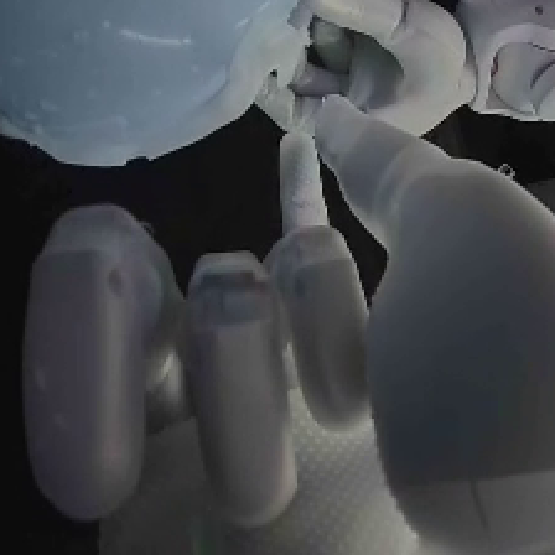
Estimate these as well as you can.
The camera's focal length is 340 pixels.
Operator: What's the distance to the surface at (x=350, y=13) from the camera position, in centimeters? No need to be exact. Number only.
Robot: 15
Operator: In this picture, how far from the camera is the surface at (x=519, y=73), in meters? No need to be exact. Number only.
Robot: 0.17
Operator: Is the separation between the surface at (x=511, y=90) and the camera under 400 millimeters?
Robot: yes
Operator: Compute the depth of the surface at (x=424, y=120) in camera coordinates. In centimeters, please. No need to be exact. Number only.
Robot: 21
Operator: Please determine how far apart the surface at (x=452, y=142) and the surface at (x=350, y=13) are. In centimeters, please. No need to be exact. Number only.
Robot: 250
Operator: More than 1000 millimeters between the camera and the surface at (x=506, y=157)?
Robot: yes
